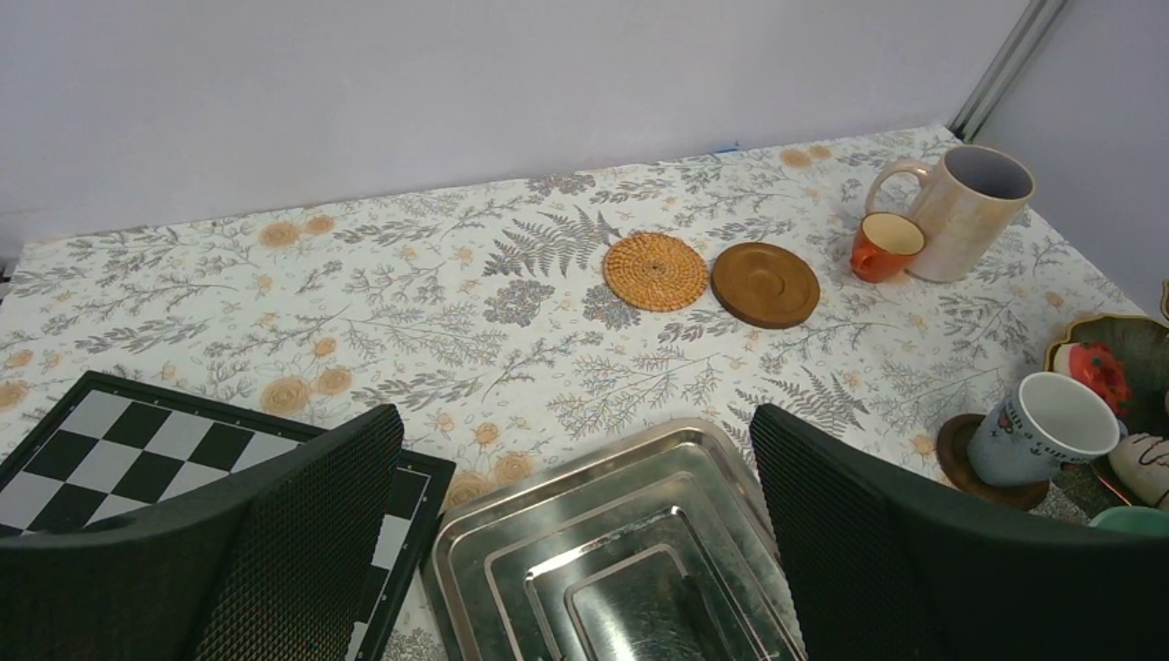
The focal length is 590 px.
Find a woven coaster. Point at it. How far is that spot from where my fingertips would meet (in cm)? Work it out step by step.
Where the fingertips would meet: at (578, 411), depth ≈ 14.9 cm
Woven coaster: at (654, 269), depth ≈ 61.0 cm
Ahead = object depth - fingertip depth = 61.0 - 14.9 = 46.1 cm
Right of the fingertips ≈ 7.1 cm
Down from the fingertips ≈ -8.8 cm
Straight-line distance = √(ahead² + right² + down²) = √(46.1² + 7.1² + (-8.8)²) = 47.5 cm
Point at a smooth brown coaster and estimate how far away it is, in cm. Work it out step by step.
Position in the image: (765, 284)
Opposite edges: (714, 260), (813, 309)
Size in pixels = √((813 - 714)² + (309 - 260)²) = 110 px
True size ≈ 11.0 cm
Distance from the camera = focal length × true size / size in pixels = 590 × 11.0 / 110 = 59.0 cm
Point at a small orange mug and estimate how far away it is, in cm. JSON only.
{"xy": [882, 245], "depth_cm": 59.0}
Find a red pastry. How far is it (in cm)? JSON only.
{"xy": [1099, 369], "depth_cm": 50.2}
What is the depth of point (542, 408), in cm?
50.6
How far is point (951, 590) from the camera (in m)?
0.071
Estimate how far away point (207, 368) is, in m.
0.508
